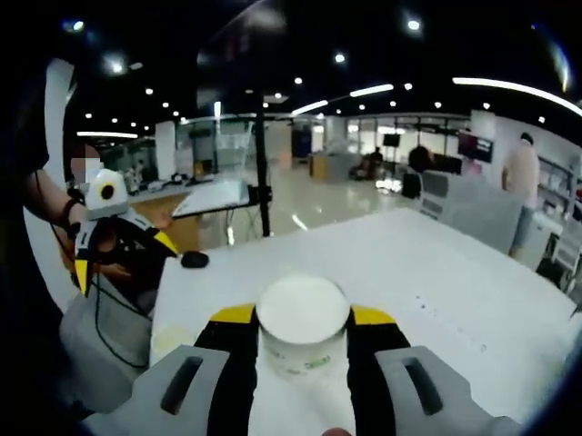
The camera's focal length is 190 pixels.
- sensor-to-held cup located at x=303, y=327 distance (centimeters): 8.7
- the held cup located at x=303, y=327 ↔ the spot at pixel x=168, y=275 distance (centimeters): 55.7
- the spot at pixel x=375, y=136 range from camera (centimeters): 527.7
- measured depth of the spot at pixel x=192, y=351 (centimeters): 5.6
